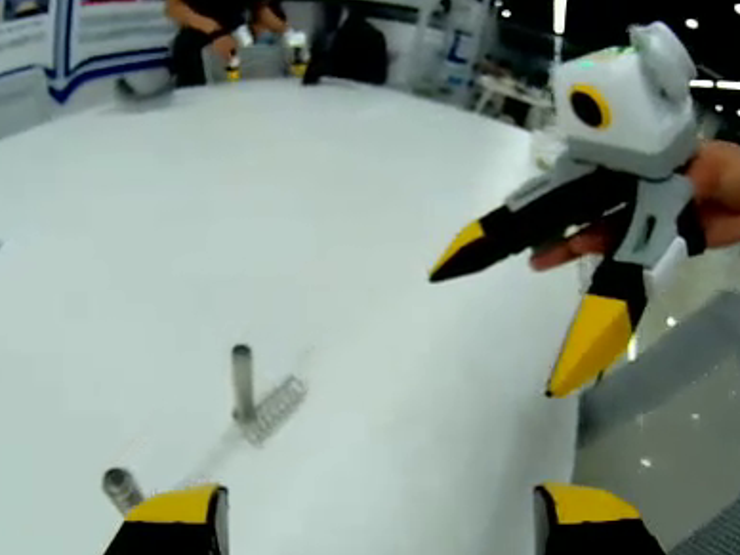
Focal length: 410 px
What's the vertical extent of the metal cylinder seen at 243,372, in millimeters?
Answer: Around 58mm.
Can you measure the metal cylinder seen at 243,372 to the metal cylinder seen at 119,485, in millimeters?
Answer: Around 94mm.
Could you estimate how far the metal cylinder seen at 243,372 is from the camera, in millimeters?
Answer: Around 210mm.
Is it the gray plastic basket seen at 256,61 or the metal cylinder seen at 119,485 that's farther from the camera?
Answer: The gray plastic basket.
